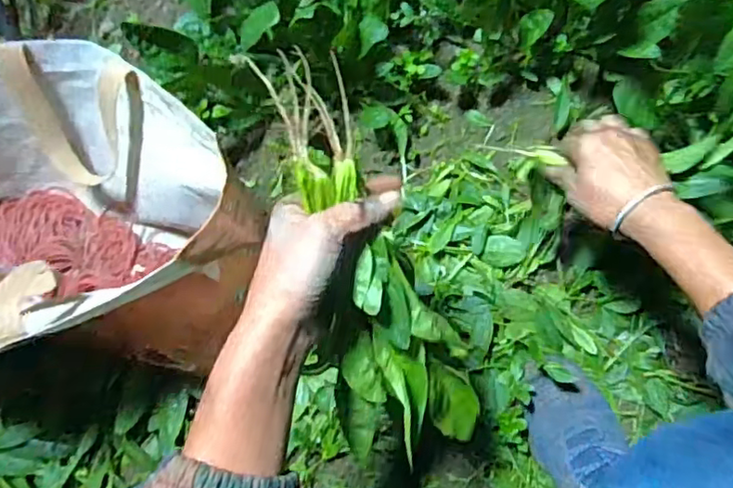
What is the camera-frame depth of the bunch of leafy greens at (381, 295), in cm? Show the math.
Edges: (296, 51), (412, 462)
True size across the line of sight ≈ 29.1 cm
Size in pixels = √((412 - 296)² + (462 - 51)²) = 427 px
Focal length ≈ 610 px
Depth = focal length × true size / size in pixels = 610 × 29.1 / 427 = 41.6 cm
